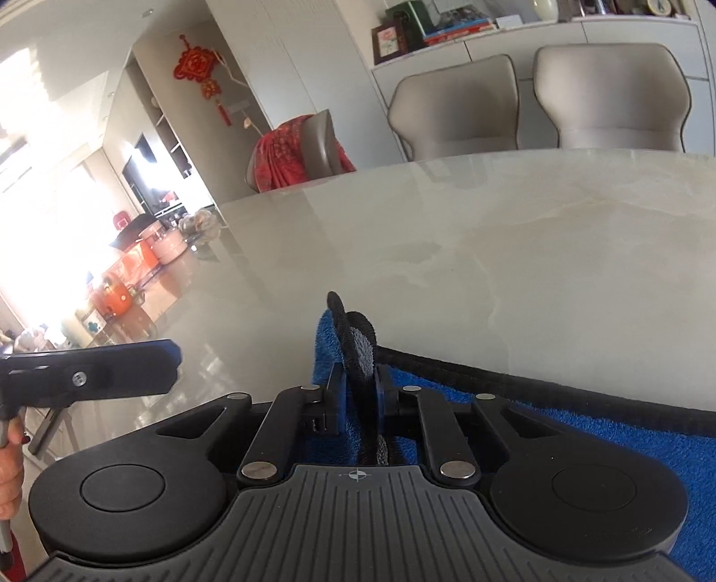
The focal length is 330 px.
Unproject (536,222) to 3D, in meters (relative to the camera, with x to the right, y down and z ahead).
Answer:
(0.147, -0.063, 0.247)

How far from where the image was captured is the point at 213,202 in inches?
100.98

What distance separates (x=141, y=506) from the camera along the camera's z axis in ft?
0.145

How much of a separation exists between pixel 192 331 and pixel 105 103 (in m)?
4.081

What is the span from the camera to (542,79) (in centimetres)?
61.9

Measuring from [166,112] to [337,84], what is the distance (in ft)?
6.220

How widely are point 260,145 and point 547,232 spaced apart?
1122mm

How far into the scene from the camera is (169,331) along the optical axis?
38.6cm

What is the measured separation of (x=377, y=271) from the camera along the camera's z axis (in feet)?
0.941

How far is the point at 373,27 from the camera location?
1010 mm

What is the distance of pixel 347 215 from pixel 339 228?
3.1cm

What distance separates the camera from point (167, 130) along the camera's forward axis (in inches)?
92.38

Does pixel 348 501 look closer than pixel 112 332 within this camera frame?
Yes

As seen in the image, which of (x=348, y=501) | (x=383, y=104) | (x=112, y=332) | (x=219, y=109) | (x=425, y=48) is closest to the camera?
(x=348, y=501)

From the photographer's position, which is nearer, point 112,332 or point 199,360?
point 199,360

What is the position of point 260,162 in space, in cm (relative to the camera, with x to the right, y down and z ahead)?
(-35.1, -48.1, 107.7)

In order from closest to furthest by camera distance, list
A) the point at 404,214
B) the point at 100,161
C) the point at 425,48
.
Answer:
the point at 404,214, the point at 425,48, the point at 100,161

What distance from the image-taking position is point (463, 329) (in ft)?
0.646

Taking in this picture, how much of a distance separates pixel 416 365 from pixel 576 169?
28.7 centimetres

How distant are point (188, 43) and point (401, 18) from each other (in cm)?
227.3

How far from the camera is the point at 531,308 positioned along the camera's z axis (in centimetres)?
18.5

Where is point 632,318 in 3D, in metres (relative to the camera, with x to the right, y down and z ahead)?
(0.153, 0.012, 0.142)
